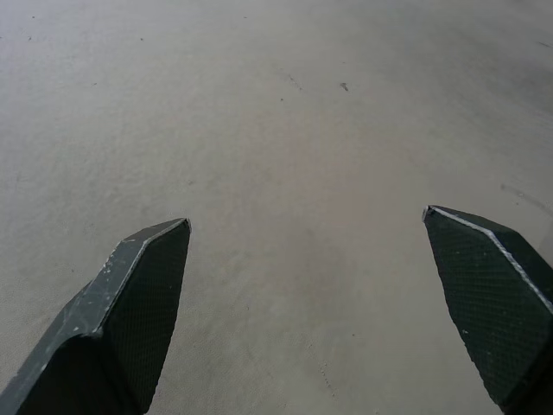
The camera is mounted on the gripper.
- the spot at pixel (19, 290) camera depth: 0.122 meters
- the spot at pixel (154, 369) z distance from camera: 0.074 meters
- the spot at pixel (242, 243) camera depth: 0.152 meters
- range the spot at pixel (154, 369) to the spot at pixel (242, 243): 0.081 meters
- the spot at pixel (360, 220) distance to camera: 0.172 meters
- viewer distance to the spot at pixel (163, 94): 0.195 meters
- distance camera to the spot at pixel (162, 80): 0.202 meters
